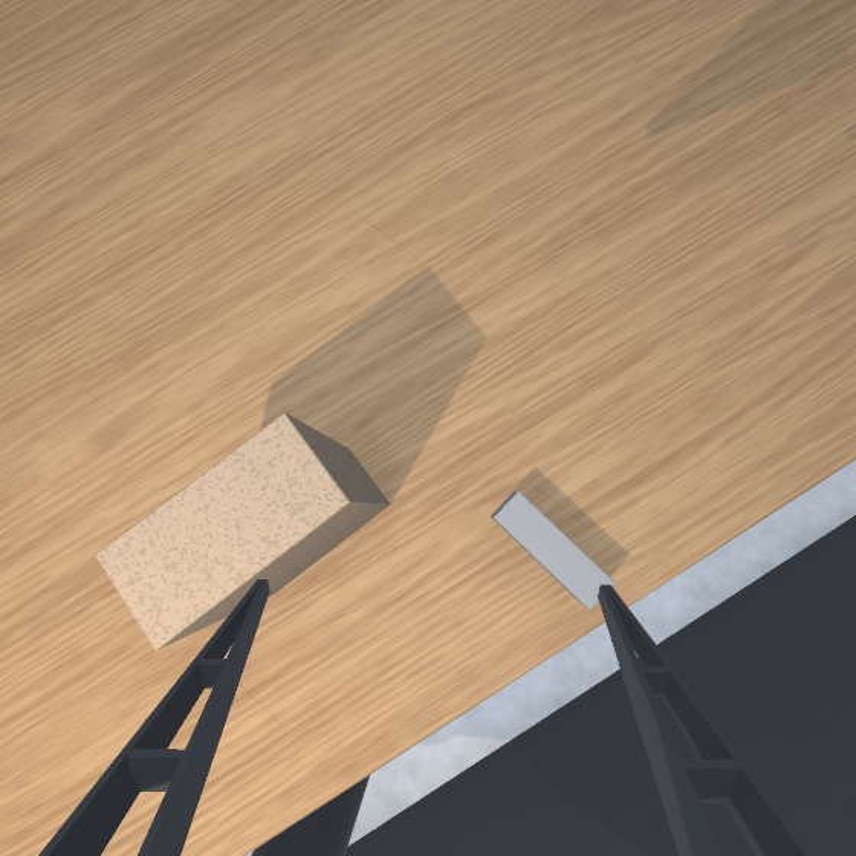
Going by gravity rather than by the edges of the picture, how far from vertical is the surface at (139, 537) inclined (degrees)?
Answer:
90
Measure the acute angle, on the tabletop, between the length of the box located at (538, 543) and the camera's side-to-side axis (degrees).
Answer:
44
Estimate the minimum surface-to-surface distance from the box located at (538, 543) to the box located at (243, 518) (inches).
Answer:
3.5
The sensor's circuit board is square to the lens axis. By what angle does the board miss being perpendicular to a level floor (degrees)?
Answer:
81
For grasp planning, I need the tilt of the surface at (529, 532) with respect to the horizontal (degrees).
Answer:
0
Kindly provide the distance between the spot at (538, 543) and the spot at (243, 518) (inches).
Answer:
9.5
